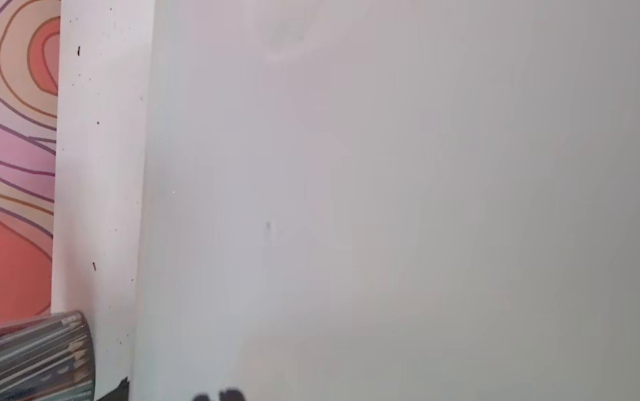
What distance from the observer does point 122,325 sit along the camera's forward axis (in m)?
0.34

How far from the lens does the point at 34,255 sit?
0.51 meters

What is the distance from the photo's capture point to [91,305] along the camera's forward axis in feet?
1.27

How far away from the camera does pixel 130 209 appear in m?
0.33

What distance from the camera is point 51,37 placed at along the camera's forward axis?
0.51m

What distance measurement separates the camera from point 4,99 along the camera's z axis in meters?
0.47

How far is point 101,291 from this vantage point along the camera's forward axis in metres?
0.37

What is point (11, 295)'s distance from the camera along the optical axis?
492mm

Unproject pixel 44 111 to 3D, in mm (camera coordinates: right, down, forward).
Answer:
(-330, -97, 505)

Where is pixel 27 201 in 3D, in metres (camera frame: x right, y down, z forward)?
(-0.342, 0.003, 0.499)

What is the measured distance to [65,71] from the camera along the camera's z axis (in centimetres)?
44.5

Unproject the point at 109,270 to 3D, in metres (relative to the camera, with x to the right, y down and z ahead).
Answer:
(-0.169, 0.052, 0.358)
